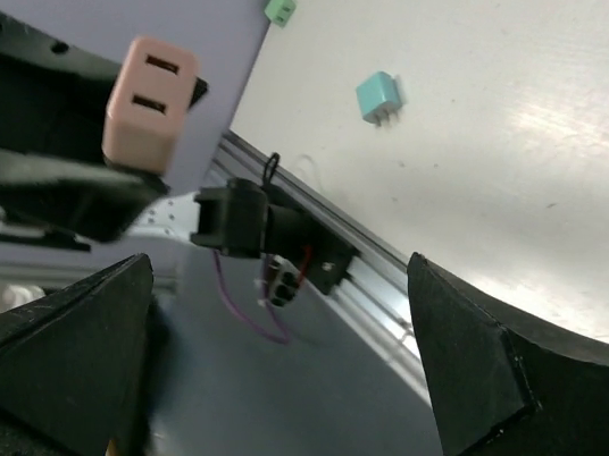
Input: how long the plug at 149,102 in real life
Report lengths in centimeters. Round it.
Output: Approx. 5 cm.
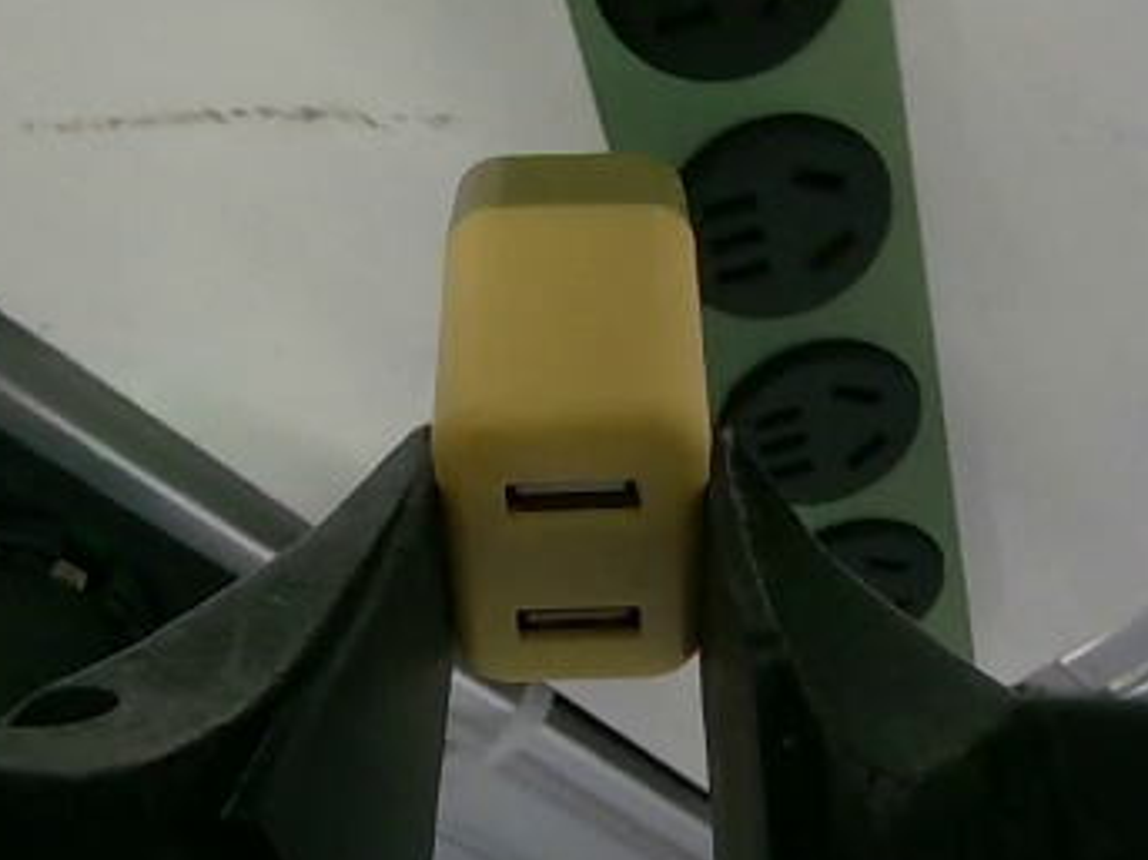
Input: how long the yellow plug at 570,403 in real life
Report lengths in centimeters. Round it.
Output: Approx. 6 cm.
